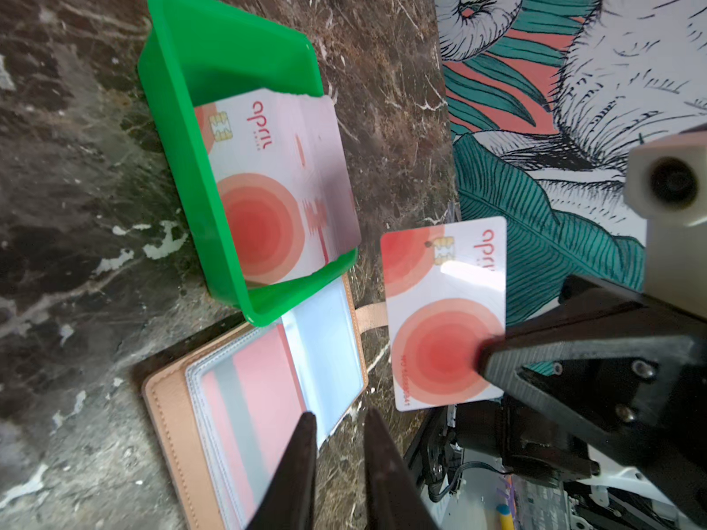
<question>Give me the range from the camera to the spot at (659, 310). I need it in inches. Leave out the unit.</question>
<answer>5.0</answer>
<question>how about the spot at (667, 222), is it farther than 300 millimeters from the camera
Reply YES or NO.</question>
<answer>NO</answer>
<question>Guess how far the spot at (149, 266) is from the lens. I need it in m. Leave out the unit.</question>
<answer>0.130</answer>
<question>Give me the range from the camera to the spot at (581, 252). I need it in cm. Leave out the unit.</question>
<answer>55.1</answer>
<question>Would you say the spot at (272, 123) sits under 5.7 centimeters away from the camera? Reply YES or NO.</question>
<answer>NO</answer>
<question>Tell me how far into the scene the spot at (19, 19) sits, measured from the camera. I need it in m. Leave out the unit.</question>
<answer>0.098</answer>
